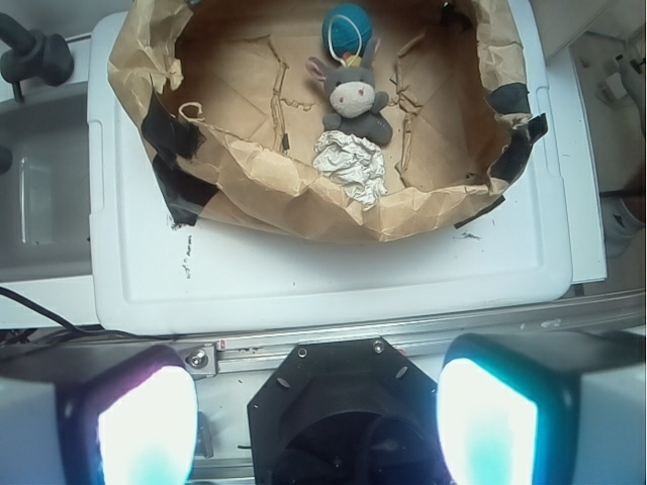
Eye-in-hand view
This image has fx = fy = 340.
Q: In this picture, how far from the camera is the spot at pixel (406, 39)?
A: 101.8 cm B: 27.7 cm C: 53.1 cm D: 195.4 cm
A: B
Q: If I'm looking through this camera, how far away is the spot at pixel (556, 316)?
A: 3.3 cm B: 13.3 cm C: 6.6 cm D: 26.9 cm
A: D
Q: How far are the spot at pixel (496, 308) and the spot at pixel (406, 39) from each other?
A: 24.0 cm B: 13.1 cm
A: A
